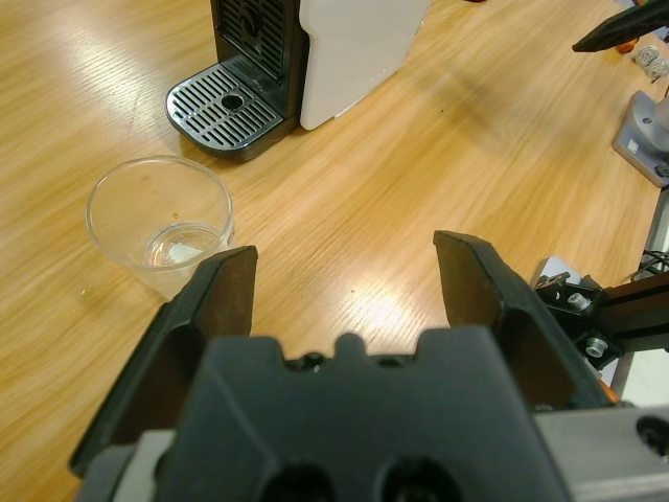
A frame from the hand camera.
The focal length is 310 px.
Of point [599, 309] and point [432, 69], point [599, 309] is higher.
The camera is twenty-five centimetres above the table.
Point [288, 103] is four centimetres above the table.
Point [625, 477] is twenty-one centimetres above the table.
